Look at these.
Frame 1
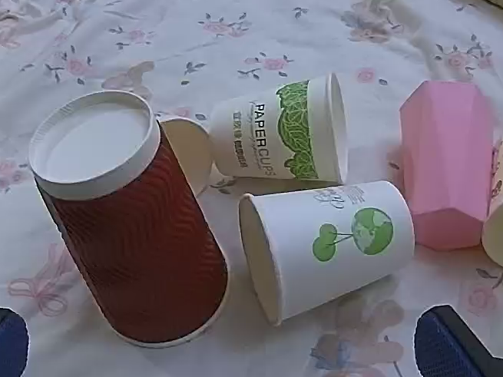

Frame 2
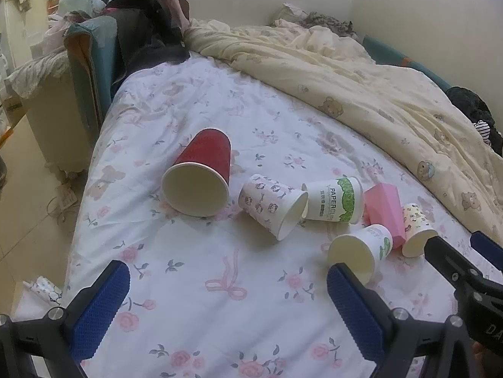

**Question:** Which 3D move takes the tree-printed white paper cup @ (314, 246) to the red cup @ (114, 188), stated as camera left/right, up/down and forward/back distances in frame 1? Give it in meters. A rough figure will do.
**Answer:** 0.09m left, 0.03m up and 0.03m back

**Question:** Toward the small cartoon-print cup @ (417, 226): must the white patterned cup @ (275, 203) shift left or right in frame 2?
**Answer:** right

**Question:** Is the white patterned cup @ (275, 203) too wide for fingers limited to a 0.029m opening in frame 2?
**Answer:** yes

